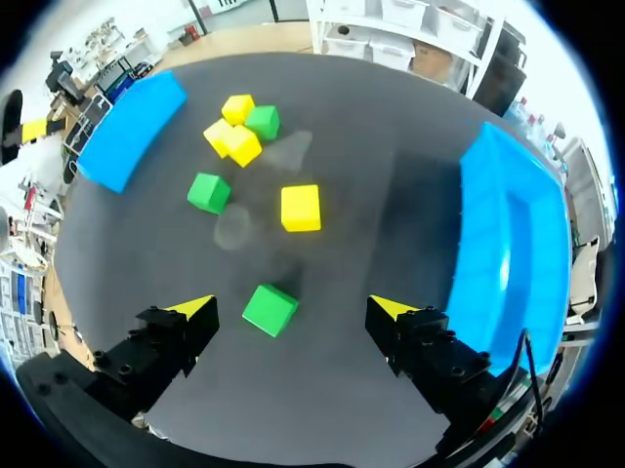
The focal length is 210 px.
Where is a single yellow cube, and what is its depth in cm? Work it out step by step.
Pixel: (302, 207)
Endpoints: (280, 209), (319, 207)
Apparent span = sqrt((319 - 280)**2 + (209 - 207)**2) = 39 px
Actual span ~ 3.1 cm
Depth = focal length * actual span / apparent span = 210 * 3.1 / 39 = 16.7 cm
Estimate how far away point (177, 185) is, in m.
0.225
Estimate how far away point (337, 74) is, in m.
0.253
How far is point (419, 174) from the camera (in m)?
0.187
